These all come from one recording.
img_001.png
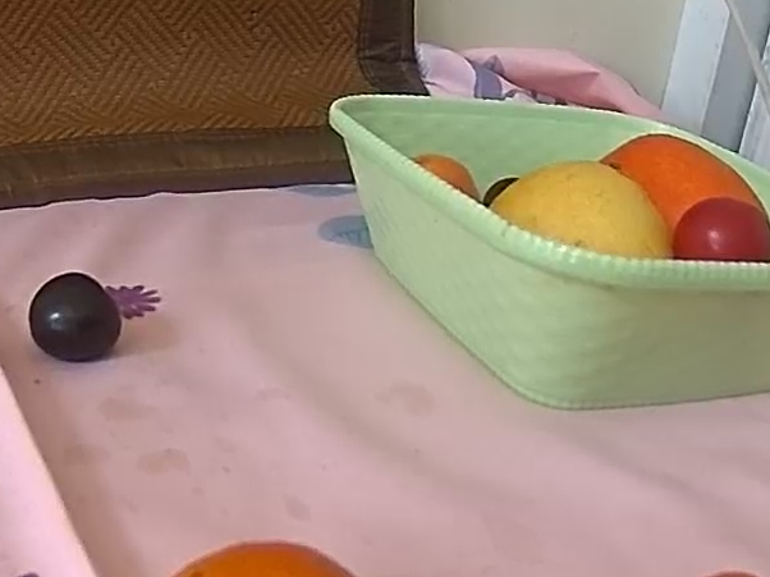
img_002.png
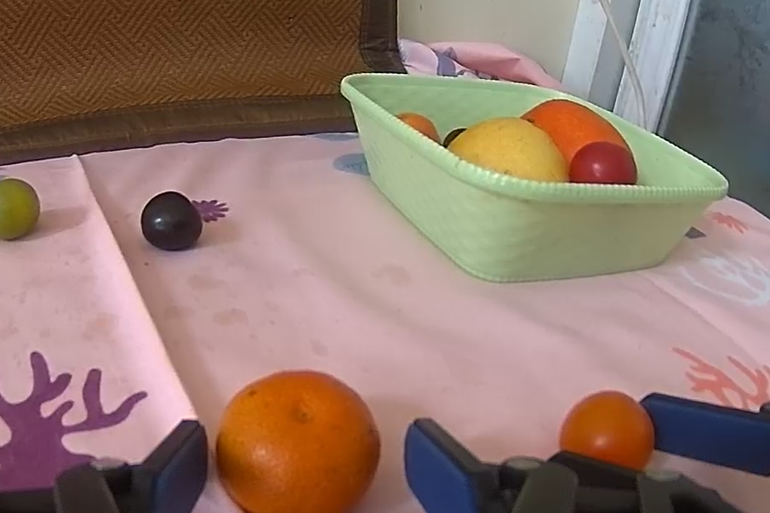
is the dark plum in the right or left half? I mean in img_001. Left
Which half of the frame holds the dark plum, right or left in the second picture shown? Left
